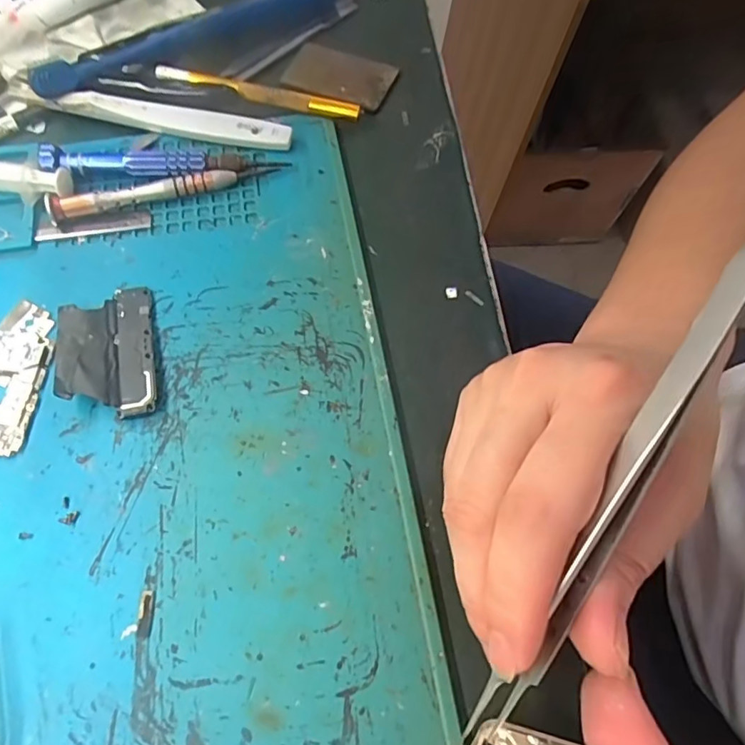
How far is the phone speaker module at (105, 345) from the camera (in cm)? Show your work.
Edge pixels: (121, 290), (121, 417)
Real size ≈ 5.7 cm
Apparent size = 417 - 290 = 127 px
Focal length ≈ 510 px
Distance from the camera = focal length × real size / apparent size = 510 × 5.7 / 127 = 22.9 cm
